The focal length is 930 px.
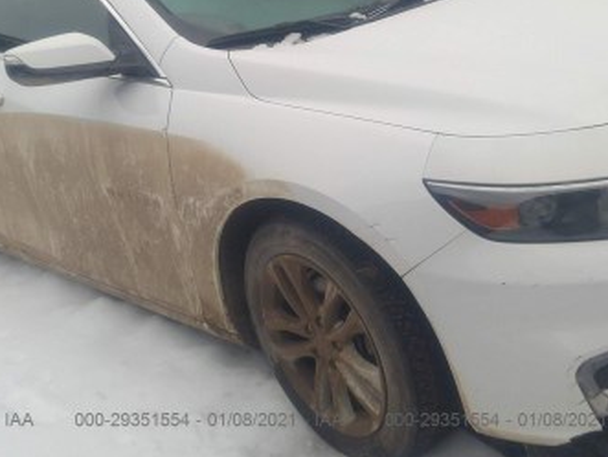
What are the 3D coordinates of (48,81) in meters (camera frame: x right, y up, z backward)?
(-0.78, 0.45, -2.89)

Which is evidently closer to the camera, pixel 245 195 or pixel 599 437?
pixel 599 437

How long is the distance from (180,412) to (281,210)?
92cm

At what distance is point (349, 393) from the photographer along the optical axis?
99.9 inches

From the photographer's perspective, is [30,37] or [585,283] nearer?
[585,283]

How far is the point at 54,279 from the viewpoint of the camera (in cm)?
421

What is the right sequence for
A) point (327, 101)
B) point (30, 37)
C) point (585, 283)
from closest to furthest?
point (585, 283)
point (327, 101)
point (30, 37)

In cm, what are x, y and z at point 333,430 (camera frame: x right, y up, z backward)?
(8, -57, -264)

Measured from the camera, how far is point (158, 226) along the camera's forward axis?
113 inches

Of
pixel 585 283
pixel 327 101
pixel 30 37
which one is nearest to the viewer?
pixel 585 283

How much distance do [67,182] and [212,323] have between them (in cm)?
77

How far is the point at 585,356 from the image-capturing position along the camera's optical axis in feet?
6.41

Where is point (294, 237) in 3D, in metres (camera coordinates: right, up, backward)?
(-0.02, -0.02, -2.41)

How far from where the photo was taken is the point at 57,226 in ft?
11.2

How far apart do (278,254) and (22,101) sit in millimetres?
1331

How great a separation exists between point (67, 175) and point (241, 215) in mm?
917

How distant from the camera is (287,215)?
8.05 ft

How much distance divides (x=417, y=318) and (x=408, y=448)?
0.41m

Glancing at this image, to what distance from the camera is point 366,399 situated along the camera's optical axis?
2.46 metres

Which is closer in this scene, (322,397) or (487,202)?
(487,202)

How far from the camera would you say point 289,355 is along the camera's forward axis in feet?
8.72

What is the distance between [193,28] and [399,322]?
1.12m

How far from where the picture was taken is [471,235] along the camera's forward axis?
2013 mm
